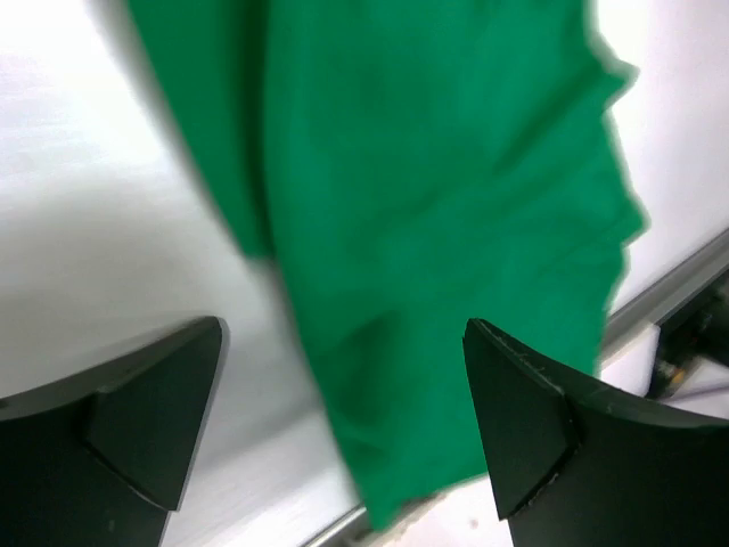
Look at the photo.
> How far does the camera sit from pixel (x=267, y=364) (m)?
0.165 metres
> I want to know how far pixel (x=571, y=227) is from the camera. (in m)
0.246 metres
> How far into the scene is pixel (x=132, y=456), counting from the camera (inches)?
3.7 inches
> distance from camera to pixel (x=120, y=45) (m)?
0.110 metres
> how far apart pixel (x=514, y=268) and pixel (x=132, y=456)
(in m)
0.193 metres
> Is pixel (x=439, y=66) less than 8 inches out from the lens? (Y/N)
Y
